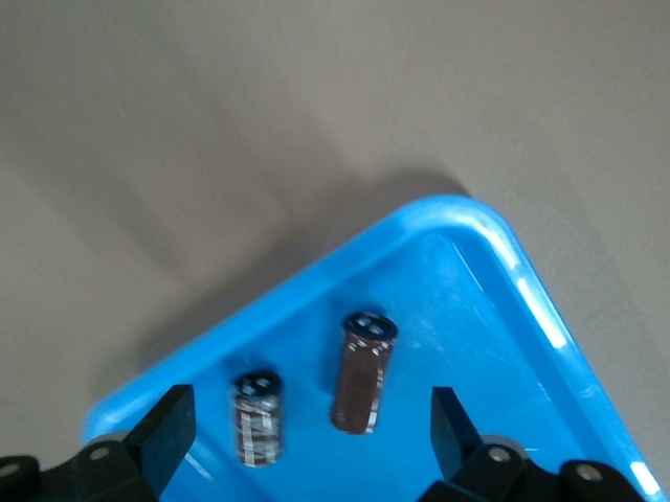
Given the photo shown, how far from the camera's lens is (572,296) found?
0.222 m

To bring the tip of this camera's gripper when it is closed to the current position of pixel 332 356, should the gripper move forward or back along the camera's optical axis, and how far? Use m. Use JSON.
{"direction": "forward", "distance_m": 0.072}

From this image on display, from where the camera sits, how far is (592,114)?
192 millimetres

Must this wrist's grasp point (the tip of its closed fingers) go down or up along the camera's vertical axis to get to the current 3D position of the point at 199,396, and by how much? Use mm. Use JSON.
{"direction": "down", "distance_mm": 25}

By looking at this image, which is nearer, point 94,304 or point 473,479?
point 473,479

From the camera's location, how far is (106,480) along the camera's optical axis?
0.091 meters

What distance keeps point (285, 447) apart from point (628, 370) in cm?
21.3

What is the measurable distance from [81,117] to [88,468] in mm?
172

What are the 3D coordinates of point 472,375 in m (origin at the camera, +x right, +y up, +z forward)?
(0.079, -0.071, 0.237)

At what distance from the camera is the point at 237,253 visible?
0.724ft

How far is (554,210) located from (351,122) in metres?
0.113

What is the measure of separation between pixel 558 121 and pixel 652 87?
4.3cm

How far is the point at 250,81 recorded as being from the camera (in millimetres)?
192

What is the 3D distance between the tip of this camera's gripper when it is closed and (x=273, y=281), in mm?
81

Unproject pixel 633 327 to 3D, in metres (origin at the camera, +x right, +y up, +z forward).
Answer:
(0.167, -0.041, 0.227)

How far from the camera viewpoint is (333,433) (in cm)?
25.5

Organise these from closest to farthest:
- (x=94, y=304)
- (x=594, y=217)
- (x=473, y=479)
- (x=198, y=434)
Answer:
(x=473, y=479), (x=594, y=217), (x=94, y=304), (x=198, y=434)

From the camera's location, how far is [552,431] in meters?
0.248

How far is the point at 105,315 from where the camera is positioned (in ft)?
0.773

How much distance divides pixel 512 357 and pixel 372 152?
0.141 meters

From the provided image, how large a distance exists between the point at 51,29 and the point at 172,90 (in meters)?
0.060

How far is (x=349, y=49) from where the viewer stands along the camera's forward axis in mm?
187

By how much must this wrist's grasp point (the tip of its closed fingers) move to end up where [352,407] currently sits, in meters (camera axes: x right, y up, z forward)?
(0.018, -0.018, 0.049)

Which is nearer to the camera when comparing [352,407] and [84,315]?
[352,407]

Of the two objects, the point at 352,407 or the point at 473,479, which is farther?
the point at 352,407

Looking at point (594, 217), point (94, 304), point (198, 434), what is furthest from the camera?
point (198, 434)

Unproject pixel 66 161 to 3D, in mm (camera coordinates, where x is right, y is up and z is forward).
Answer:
(-140, 49, 208)
